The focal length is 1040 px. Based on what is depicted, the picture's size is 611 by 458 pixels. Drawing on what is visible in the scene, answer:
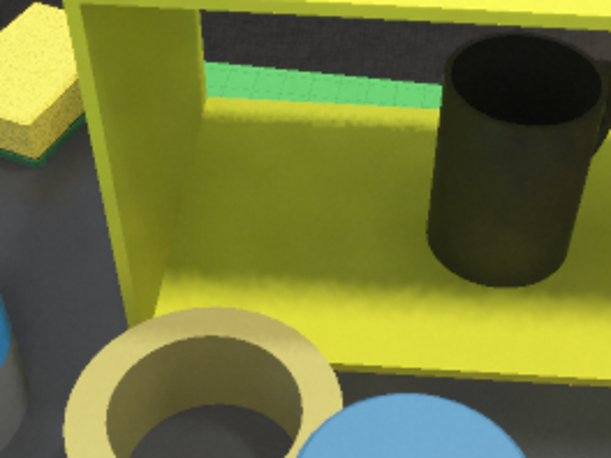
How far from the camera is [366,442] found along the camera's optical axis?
0.282m

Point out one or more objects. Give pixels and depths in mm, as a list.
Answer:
- sponge [17, 91]: 571 mm
- mug [510, 170]: 451 mm

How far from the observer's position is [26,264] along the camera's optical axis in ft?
1.721

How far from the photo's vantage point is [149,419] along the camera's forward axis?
1.473 feet

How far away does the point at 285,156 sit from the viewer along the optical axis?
575 millimetres

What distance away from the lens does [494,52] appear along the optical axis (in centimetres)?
49.0

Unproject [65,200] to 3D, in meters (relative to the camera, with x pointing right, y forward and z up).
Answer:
(-0.127, 0.558, 0.015)

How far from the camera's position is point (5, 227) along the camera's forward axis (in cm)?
54.4

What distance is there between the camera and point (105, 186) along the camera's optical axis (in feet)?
1.329

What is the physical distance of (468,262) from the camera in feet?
1.639
